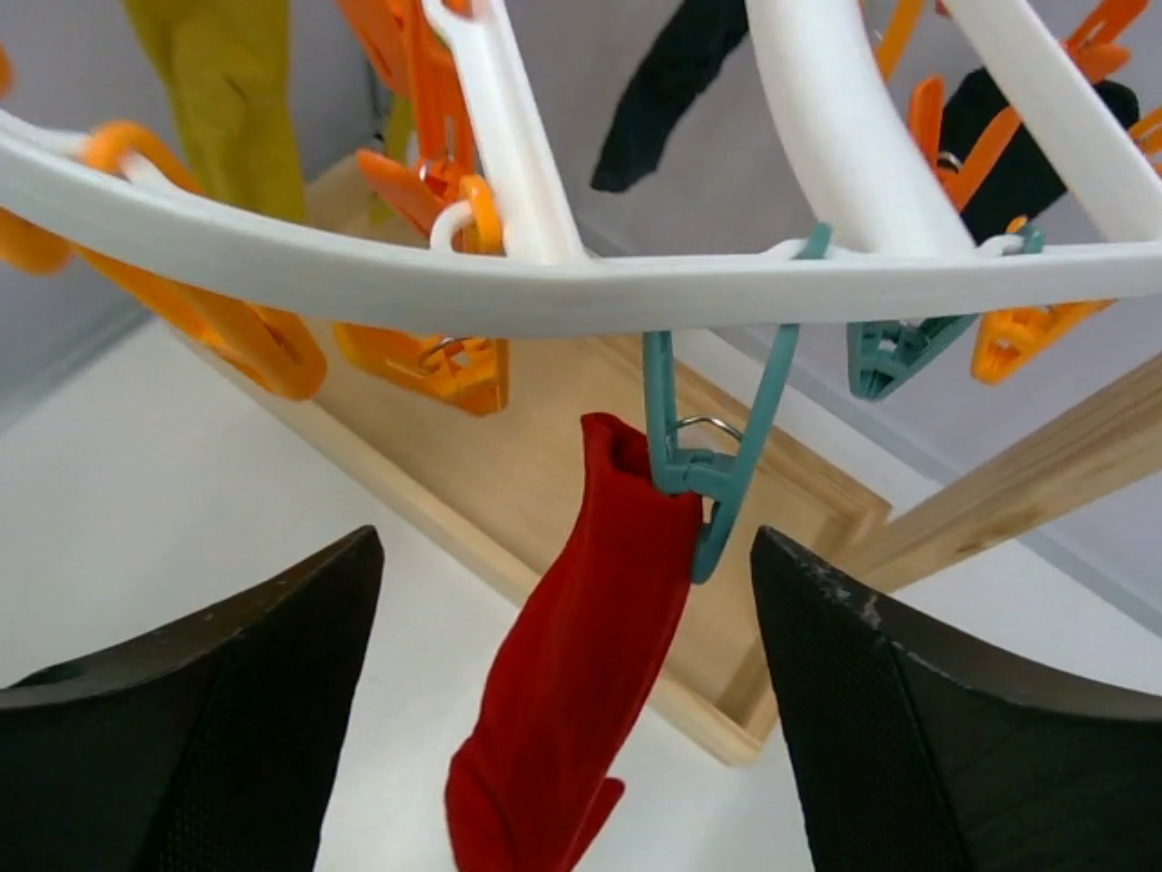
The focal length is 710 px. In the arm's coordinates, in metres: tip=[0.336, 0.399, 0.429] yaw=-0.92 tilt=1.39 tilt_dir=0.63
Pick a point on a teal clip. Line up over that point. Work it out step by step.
Teal clip: at (719, 476)
Where the gripper would land: (492, 754)
Offset right in the image ~ 0.028 m
Offset up in the image ~ 0.007 m
Image right, in the arm's axes = (cos(yaw), sin(yaw)) = (cos(-0.92), sin(-0.92)) = (0.606, -0.796)
Image up, in the arm's axes = (-sin(yaw), cos(yaw)) = (0.796, 0.606)
Move = offset right * image right + offset up * image up = 0.028 * (0.606, -0.796) + 0.007 * (0.796, 0.606) = (0.023, -0.018) m
Goal = tip + move = (0.336, 0.399) + (0.023, -0.018) = (0.359, 0.381) m
Distance to move = sqrt(0.023**2 + (-0.018)**2) = 0.029 m
Lined up already (within 0.02 m)? 0.029 >= 0.02, so no
